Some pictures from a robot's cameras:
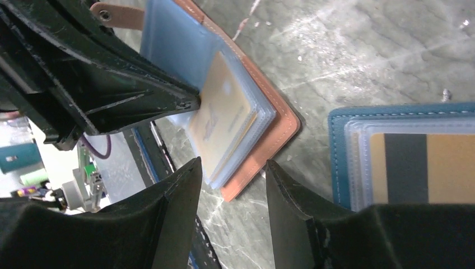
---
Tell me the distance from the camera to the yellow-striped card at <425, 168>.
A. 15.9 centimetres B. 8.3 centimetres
B
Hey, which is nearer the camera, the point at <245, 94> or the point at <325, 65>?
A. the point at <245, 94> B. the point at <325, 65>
B
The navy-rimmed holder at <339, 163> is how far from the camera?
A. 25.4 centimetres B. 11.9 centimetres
B
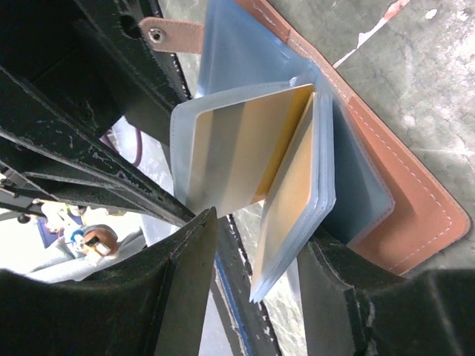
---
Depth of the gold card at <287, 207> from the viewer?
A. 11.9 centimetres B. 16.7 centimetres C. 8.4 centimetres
A
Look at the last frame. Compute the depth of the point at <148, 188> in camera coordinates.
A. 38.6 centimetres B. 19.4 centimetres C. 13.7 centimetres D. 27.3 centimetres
C
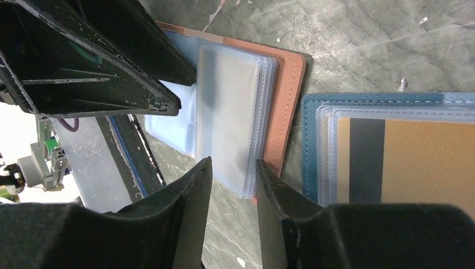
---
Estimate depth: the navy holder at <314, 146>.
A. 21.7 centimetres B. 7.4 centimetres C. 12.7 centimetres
C
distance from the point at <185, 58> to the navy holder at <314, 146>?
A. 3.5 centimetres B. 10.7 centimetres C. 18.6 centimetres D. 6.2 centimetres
B
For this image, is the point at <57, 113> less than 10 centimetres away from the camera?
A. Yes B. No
B
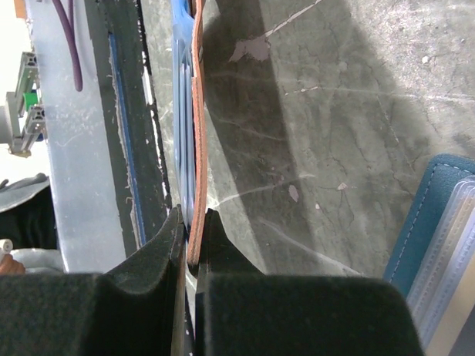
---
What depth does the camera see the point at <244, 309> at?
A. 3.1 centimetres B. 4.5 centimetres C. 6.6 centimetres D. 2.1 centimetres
A
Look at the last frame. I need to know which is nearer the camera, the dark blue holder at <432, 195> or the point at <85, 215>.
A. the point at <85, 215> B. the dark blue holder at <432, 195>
B
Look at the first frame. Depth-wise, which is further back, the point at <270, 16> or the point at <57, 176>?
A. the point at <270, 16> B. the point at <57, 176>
B
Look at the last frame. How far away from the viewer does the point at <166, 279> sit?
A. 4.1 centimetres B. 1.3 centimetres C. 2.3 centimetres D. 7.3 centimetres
D
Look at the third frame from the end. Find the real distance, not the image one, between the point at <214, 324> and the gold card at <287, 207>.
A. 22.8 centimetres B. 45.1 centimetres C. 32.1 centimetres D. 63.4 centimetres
C
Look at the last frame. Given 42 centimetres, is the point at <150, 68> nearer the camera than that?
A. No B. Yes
B
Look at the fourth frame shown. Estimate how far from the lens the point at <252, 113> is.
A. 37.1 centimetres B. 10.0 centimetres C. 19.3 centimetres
C
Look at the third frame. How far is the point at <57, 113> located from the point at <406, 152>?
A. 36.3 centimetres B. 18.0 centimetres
B
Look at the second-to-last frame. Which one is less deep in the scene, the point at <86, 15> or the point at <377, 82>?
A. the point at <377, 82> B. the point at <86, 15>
A
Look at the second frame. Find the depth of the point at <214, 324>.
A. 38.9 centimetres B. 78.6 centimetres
A
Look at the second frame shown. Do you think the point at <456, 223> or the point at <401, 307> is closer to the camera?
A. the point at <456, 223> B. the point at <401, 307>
B
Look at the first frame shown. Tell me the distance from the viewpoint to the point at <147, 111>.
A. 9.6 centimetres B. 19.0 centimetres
B
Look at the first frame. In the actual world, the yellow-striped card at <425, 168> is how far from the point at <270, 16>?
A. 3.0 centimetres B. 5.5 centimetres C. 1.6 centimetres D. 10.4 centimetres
D
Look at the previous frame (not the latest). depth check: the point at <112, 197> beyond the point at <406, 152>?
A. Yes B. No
A
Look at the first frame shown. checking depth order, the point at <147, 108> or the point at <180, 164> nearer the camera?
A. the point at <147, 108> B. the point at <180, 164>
A
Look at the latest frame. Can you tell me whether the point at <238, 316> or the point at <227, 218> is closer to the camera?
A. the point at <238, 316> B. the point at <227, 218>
A
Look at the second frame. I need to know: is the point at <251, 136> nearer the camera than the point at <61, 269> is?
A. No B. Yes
B
